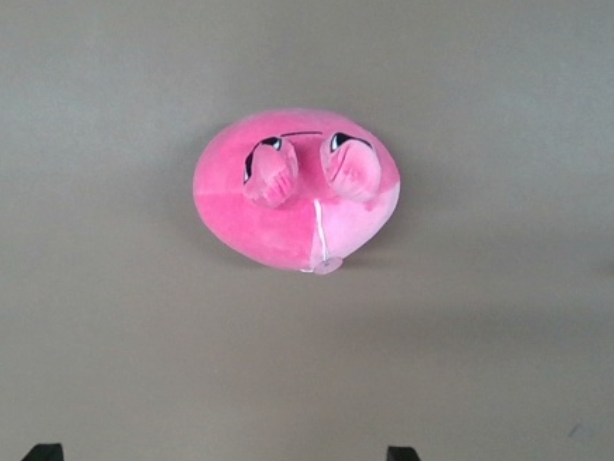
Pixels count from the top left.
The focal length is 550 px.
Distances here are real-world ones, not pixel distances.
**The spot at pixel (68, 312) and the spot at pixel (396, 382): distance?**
15.2 in

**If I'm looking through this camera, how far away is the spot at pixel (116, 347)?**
24.0 in

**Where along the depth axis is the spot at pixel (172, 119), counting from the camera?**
23.0 in

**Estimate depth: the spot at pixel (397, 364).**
24.4 in

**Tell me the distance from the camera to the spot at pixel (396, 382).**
24.5 in

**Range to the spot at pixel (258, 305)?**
23.9 in

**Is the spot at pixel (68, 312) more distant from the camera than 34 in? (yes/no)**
no

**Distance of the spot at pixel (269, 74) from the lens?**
22.9 in

